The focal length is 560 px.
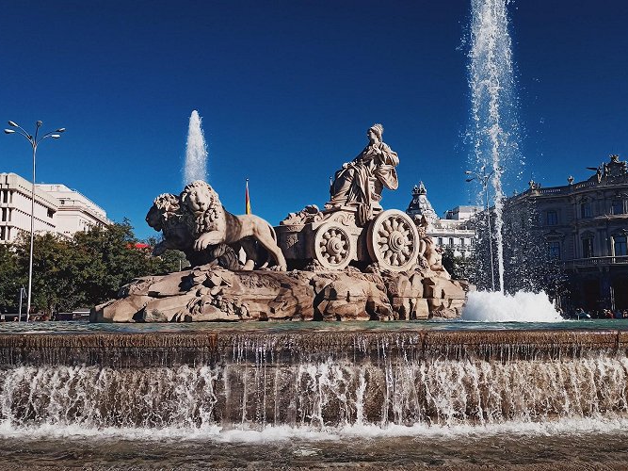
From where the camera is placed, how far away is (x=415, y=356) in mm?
7867

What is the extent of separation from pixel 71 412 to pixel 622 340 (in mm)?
7721

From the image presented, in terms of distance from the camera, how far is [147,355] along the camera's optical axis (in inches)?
303

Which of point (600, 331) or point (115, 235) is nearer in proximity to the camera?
point (600, 331)

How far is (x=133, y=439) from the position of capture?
6890 millimetres

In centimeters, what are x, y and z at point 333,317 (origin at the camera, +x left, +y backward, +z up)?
(-48, -1371, -200)

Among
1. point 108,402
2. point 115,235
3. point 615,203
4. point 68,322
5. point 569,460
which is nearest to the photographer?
point 569,460

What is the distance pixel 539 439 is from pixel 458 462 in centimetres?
162

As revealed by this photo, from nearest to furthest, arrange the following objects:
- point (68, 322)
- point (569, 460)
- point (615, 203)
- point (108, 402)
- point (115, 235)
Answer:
point (569, 460)
point (108, 402)
point (68, 322)
point (115, 235)
point (615, 203)

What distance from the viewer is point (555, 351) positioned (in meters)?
8.07

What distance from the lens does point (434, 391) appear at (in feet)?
25.7

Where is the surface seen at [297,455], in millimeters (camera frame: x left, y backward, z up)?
(174, -6108, -2384)

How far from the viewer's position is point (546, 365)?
805 centimetres

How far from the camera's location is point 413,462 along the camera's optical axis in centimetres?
579

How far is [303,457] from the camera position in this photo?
6.02 m

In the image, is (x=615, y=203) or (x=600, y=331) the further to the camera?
(x=615, y=203)

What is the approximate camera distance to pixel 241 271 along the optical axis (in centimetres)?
1385

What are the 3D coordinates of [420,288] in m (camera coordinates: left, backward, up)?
(-2.95, -15.67, -1.48)

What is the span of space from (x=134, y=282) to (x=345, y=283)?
516cm

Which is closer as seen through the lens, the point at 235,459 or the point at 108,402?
the point at 235,459

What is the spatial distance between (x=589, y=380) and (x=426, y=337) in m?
2.45

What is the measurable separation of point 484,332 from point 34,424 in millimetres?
6287

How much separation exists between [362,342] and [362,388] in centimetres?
63
